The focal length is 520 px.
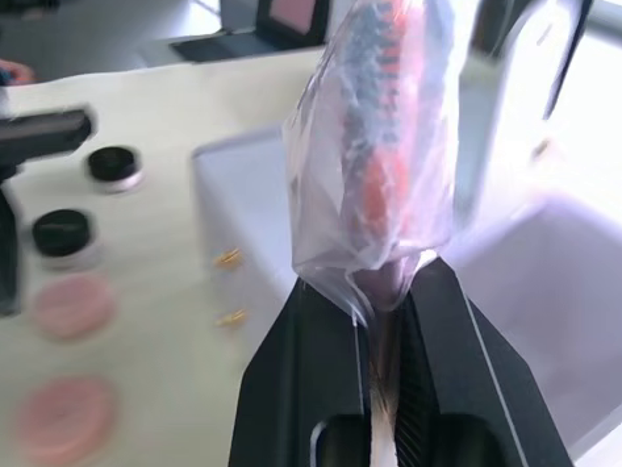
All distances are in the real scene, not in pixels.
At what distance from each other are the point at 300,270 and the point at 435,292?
19mm

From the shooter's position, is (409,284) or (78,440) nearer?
(409,284)

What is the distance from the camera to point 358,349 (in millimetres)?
63

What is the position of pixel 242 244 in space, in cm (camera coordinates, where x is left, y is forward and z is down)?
(3.8, 29.0, 0.5)

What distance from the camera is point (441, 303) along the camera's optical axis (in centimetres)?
6.9

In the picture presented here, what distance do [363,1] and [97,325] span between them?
368mm

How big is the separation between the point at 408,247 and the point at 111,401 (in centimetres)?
32.5

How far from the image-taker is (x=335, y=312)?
0.222ft

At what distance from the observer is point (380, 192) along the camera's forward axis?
0.068 meters

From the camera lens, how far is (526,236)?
1.051 ft

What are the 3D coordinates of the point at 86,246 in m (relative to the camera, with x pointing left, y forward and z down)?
(0.189, 0.435, 0.011)

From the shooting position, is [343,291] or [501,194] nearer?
[343,291]

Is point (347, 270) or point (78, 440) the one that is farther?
point (78, 440)

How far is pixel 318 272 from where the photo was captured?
7.2cm

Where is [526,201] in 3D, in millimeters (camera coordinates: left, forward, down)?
(-129, 307, -19)

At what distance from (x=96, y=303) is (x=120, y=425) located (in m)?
0.109

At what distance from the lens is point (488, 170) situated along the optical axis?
0.269 m

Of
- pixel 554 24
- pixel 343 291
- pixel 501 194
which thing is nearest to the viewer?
pixel 343 291

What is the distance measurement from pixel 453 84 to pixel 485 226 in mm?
239

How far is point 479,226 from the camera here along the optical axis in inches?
11.63

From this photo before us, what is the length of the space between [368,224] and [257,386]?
0.025 m

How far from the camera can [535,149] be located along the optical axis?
0.944ft

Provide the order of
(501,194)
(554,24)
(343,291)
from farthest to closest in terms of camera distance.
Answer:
(501,194)
(554,24)
(343,291)
